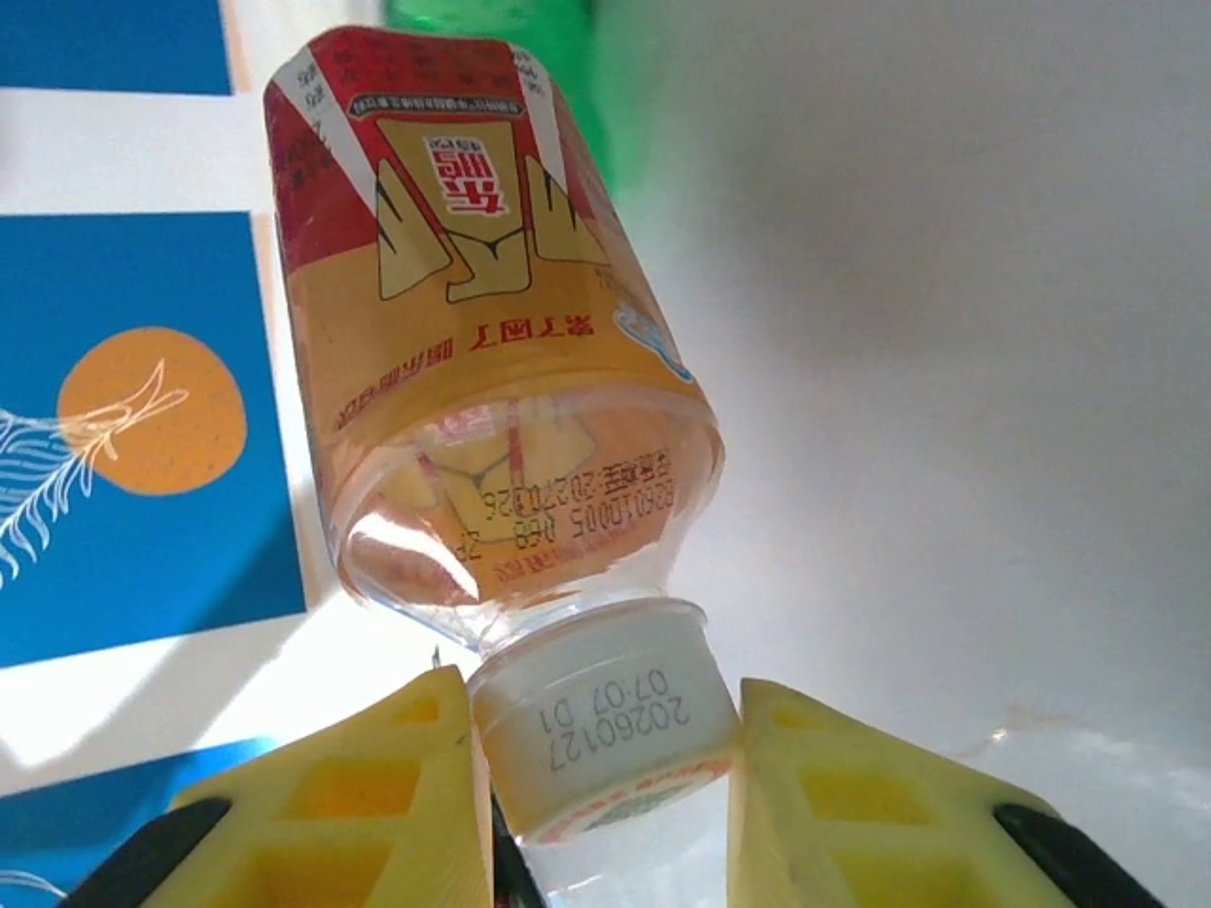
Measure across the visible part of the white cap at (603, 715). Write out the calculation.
True size ≈ 2.5 cm
Opposite edges: (571, 618), (636, 814)
Apparent size = sqrt((636 - 571)^2 + (814 - 618)^2) = 206 px
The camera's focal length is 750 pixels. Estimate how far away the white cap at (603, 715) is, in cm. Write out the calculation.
Depth = focal length * true size / apparent size = 750 * 2.5 / 206 = 9.1 cm
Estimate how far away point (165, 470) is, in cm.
72.1
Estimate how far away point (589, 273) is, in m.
0.099
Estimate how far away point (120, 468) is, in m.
0.707
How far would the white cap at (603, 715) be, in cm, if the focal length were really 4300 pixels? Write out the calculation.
Depth = focal length * true size / apparent size = 4300 * 2.5 / 206 = 52.2 cm
